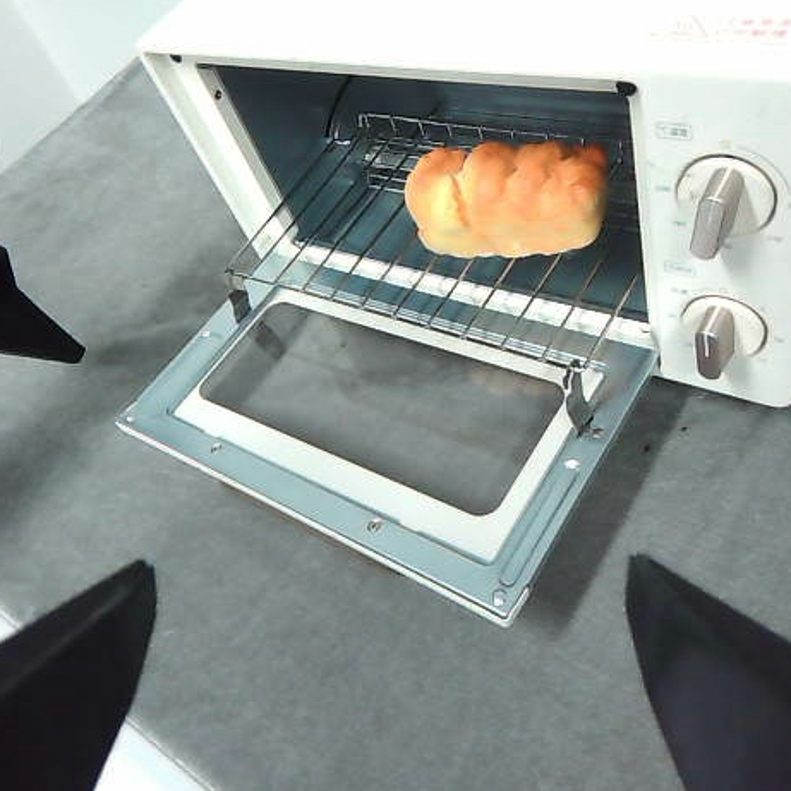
What is the depth gap between the gripper fingertips and the oven seen at (788, 91), along the approach direction only, in inches? Roughly is fine. Tell me briefly.
Answer: Still 6 in.
The oven seen at (788, 91) sits on which side of the fingers, left or right? Tell me briefly.
Answer: For the oven seen at (788, 91), it's right.
